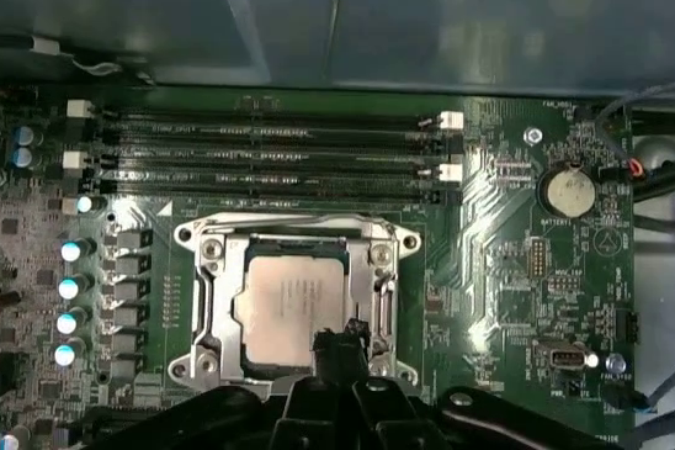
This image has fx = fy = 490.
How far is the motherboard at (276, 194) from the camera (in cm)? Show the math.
Real size ≈ 12.0 cm
Edge pixels: (274, 379), (278, 90)
Apparent size = sqrt((278 - 274)^2 + (379 - 90)^2) = 289 px
Distance from the camera = focal length * real size / apparent size = 490 * 12.0 / 289 = 20.3 cm
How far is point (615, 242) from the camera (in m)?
0.208
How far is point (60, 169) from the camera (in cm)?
20.8
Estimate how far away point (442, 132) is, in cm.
19.7
